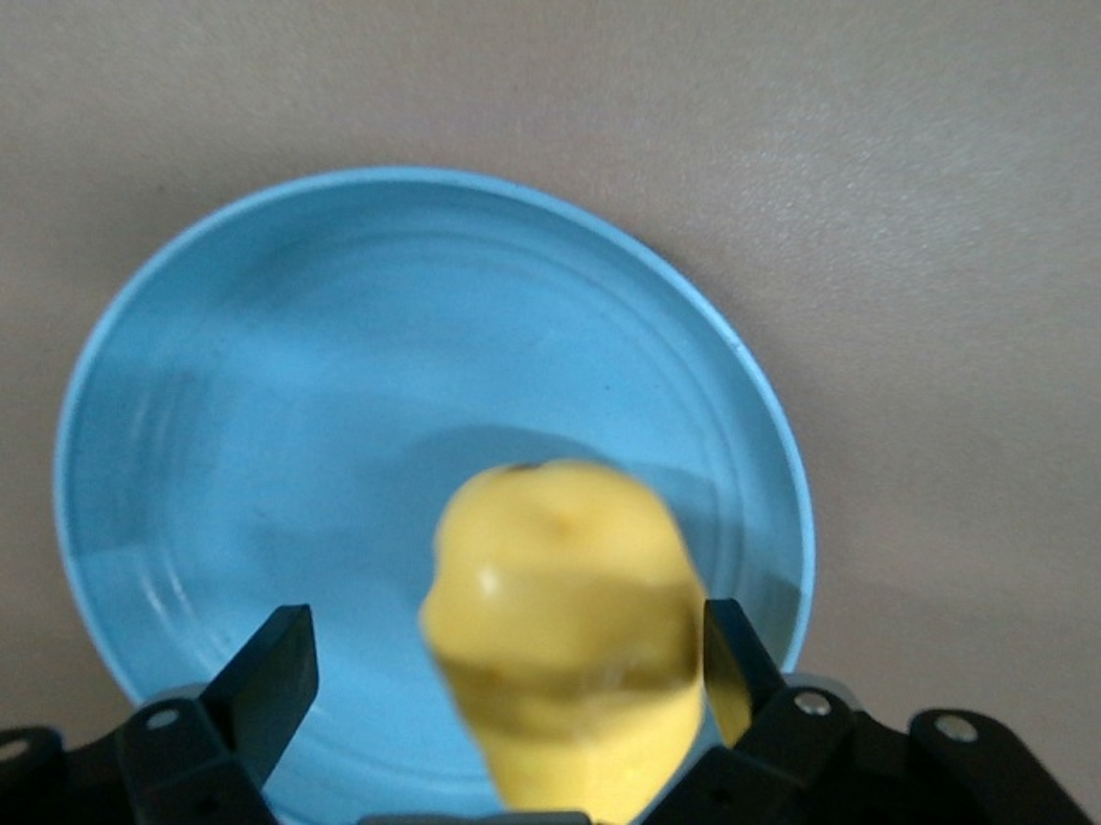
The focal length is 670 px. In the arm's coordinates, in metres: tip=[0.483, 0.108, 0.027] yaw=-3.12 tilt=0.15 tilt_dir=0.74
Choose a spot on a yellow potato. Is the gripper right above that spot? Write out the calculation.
Yellow potato: at (563, 609)
Where the gripper would land: (510, 657)
Gap right in the picture ≈ 0.013 m
Gap up in the picture ≈ 0.018 m
Picture right, in the arm's axes = (cos(yaw), sin(yaw)) = (cos(-3.12), sin(-3.12)) = (-1.000, -0.022)
Picture up, in the arm's axes = (-sin(yaw), cos(yaw)) = (0.022, -1.000)
Move = gap right * picture right + gap up * picture up = 0.013 * (-1.000, -0.022) + 0.018 * (0.022, -1.000) = (-0.013, -0.018) m
Target = tip + move = (0.483, 0.108) + (-0.013, -0.018) = (0.470, 0.090) m
Distance to move = sqrt((-0.013)^2 + (-0.018)^2) = 0.022 m
Lined up (within 0.02 m)? 0.022 >= 0.02, so no
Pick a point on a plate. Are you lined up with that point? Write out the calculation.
Plate: at (356, 339)
Where the gripper would land: (510, 657)
Gap right in the picture ≈ -0.044 m
Gap up in the picture ≈ 0.076 m
Picture right, in the arm's axes = (cos(yaw), sin(yaw)) = (cos(-3.12), sin(-3.12)) = (-1.000, -0.022)
Picture up, in the arm's axes = (-sin(yaw), cos(yaw)) = (0.022, -1.000)
Move = gap right * picture right + gap up * picture up = -0.044 * (-1.000, -0.022) + 0.076 * (0.022, -1.000) = (0.046, -0.075) m
Target = tip + move = (0.483, 0.108) + (0.046, -0.075) = (0.529, 0.033) m
Distance to move = sqrt(0.046^2 + (-0.075)^2) = 0.088 m
Lined up (within 0.02 m)? 0.088 >= 0.02, so no
